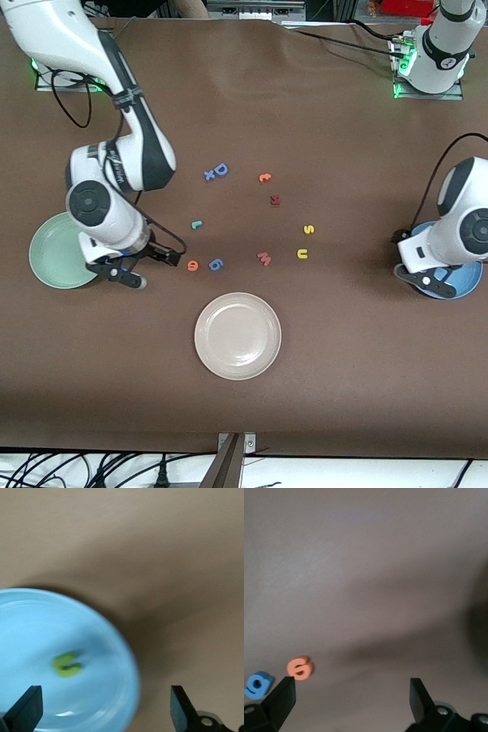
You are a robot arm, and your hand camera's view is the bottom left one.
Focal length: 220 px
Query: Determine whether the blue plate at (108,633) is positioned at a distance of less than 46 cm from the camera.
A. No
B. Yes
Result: B
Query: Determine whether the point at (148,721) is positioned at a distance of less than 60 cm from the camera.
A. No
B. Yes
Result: B
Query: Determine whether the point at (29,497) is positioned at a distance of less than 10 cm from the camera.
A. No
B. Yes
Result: A
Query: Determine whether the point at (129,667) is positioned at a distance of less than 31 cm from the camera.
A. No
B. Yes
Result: B
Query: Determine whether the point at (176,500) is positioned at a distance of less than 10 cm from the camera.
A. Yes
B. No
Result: B
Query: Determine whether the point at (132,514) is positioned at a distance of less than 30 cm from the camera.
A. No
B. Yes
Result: B
